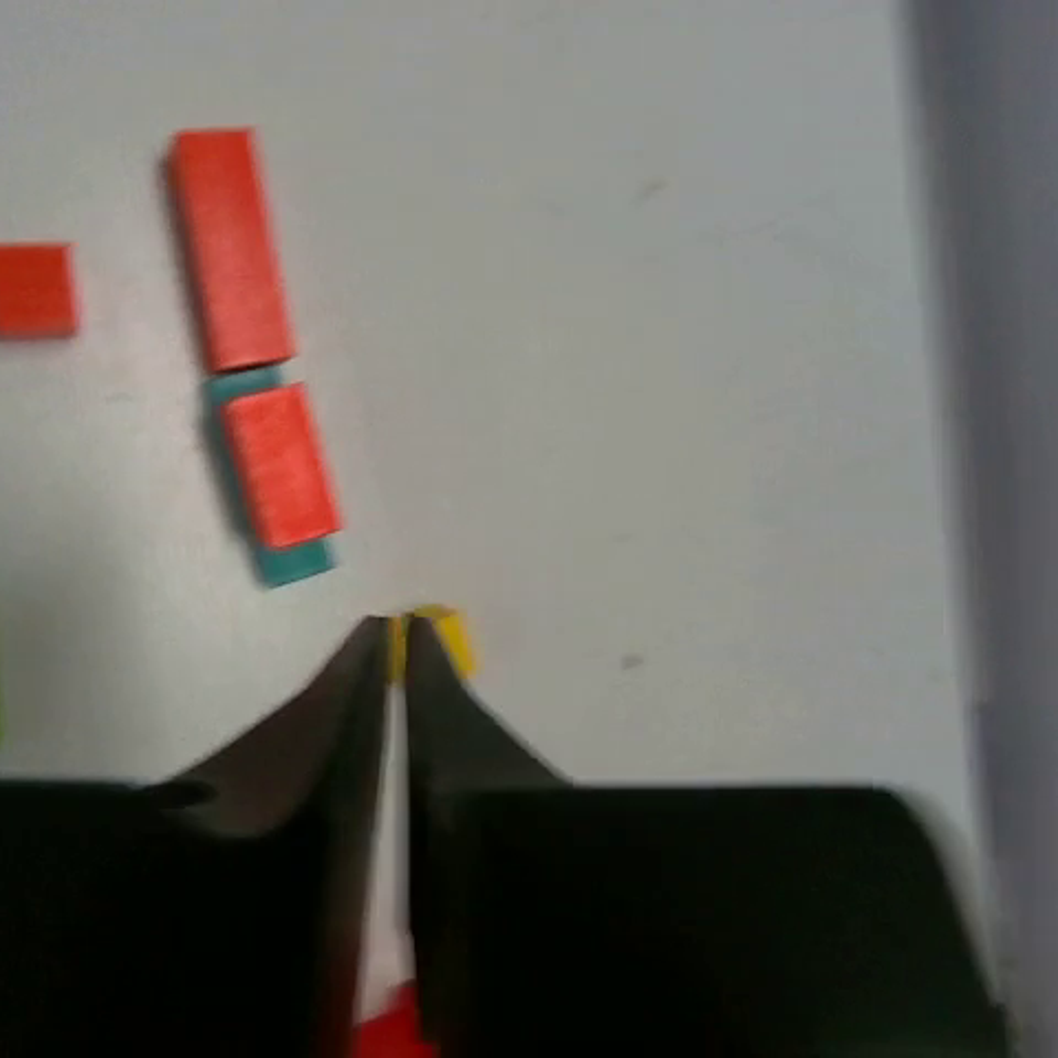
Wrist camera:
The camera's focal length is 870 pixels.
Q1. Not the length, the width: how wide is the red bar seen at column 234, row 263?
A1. 1.1 inches

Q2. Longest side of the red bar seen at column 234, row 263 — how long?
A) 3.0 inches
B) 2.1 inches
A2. A)

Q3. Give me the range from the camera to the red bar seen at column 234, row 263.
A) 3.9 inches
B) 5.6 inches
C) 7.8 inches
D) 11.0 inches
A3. D)

